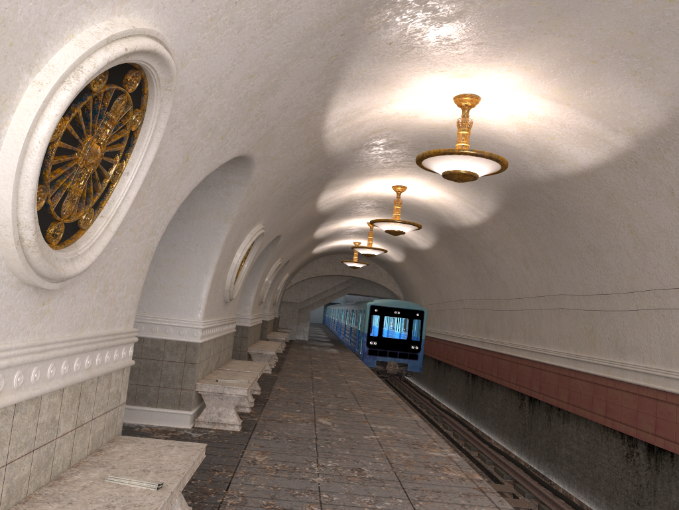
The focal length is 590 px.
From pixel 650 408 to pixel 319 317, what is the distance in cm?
5639

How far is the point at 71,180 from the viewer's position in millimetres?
2529

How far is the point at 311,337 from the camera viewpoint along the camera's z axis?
31.4 metres

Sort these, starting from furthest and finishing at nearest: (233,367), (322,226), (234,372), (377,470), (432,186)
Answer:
(322,226) > (432,186) > (233,367) > (234,372) > (377,470)

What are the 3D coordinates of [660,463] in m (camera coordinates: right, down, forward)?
(3.92, 2.55, 7.18)

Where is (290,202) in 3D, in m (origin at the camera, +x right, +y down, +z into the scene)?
(-0.77, -0.83, 9.34)

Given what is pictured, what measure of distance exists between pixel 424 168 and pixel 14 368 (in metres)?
5.10

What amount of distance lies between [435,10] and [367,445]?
4686 mm

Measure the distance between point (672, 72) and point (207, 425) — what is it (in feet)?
19.3

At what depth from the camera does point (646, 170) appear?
624cm

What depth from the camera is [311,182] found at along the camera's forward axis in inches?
355

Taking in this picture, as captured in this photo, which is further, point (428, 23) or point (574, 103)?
point (574, 103)

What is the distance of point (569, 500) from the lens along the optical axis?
350 inches

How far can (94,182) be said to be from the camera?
2808mm

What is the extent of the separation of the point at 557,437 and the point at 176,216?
7.42 metres

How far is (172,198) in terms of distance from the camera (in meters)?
4.16

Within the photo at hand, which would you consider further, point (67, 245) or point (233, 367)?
point (233, 367)

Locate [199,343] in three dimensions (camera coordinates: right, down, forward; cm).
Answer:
(-163, 103, 682)

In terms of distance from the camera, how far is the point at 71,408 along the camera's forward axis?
124 inches

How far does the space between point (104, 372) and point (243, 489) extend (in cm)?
181

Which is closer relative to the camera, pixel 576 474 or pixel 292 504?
pixel 292 504

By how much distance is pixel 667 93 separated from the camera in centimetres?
512

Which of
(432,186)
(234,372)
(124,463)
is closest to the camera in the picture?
(124,463)
